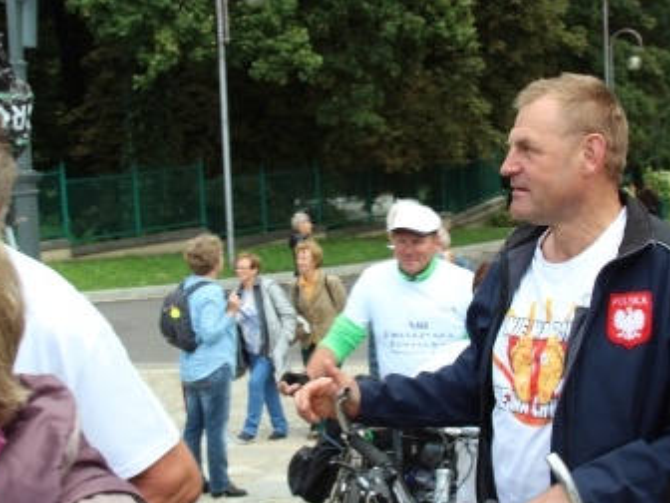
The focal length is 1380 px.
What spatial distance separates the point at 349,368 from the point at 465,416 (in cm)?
1140

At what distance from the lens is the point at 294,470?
6.61 m

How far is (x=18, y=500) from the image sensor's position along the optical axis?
1.63 metres

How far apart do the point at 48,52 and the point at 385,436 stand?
108 ft

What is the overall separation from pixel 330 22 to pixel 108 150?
23.9ft

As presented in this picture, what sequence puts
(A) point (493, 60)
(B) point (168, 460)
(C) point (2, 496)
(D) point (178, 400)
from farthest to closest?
1. (A) point (493, 60)
2. (D) point (178, 400)
3. (B) point (168, 460)
4. (C) point (2, 496)

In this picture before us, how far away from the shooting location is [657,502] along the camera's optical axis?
9.62 feet

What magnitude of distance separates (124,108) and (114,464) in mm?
32075

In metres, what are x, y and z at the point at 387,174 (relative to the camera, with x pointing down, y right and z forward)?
(-2.11, 1.45, 37.73)

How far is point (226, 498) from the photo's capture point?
947 cm

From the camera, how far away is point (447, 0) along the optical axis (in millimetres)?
31302

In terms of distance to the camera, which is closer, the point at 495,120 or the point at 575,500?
the point at 575,500

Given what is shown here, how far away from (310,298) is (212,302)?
2181 millimetres

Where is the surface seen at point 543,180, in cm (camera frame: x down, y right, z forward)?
(-17, 49, 324)

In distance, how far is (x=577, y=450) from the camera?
305 cm

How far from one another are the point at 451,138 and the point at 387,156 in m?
1.75

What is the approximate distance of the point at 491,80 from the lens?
35284 mm

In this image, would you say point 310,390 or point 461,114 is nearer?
point 310,390

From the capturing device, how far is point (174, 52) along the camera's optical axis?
2840cm

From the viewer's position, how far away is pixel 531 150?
10.7 ft

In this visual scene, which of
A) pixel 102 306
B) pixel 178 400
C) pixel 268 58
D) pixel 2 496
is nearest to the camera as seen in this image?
pixel 2 496

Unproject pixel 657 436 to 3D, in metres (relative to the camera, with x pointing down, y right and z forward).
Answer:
(0.41, 0.72, 3.06)
